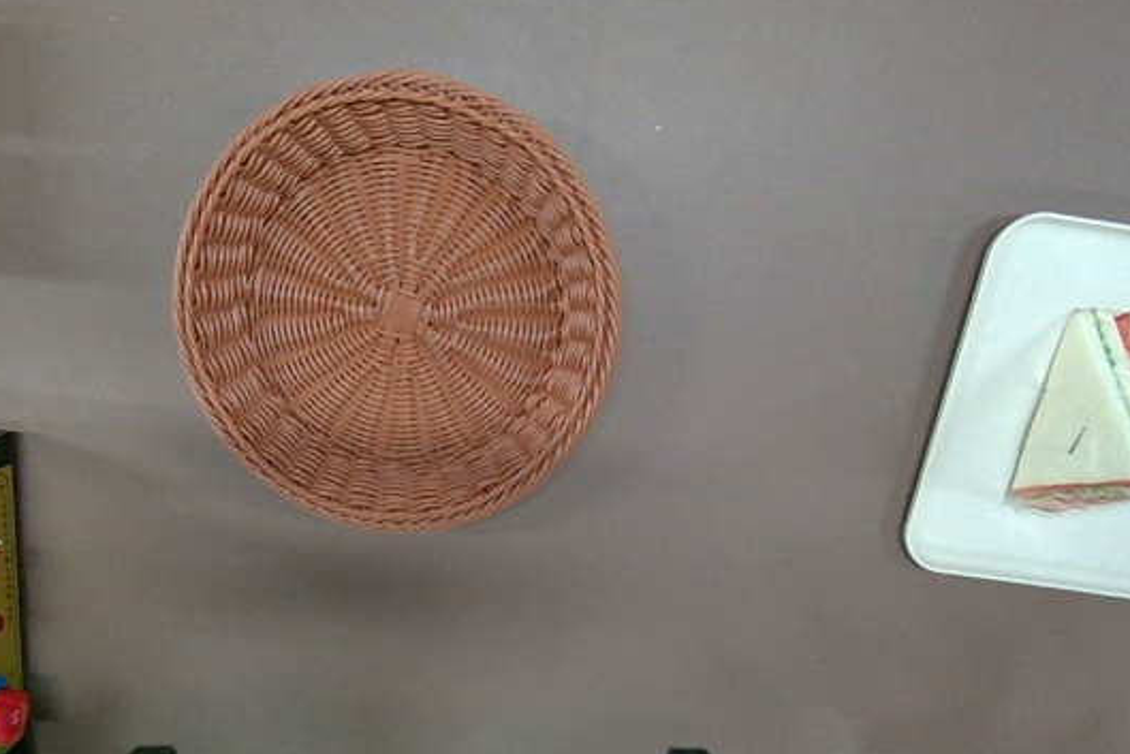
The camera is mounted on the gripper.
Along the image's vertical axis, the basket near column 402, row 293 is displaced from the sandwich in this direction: up.
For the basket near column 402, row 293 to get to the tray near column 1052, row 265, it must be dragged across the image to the right.
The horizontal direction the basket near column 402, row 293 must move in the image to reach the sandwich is right.
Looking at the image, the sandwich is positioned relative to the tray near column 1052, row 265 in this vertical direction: down.
